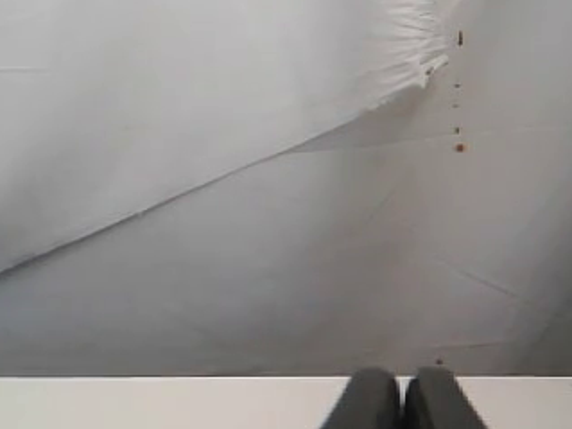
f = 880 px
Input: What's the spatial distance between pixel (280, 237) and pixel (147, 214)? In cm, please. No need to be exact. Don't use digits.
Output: fourteen centimetres
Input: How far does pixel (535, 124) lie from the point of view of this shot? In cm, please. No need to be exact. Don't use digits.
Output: ninety-one centimetres
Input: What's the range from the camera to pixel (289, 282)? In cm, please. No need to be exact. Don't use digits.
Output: ninety-seven centimetres
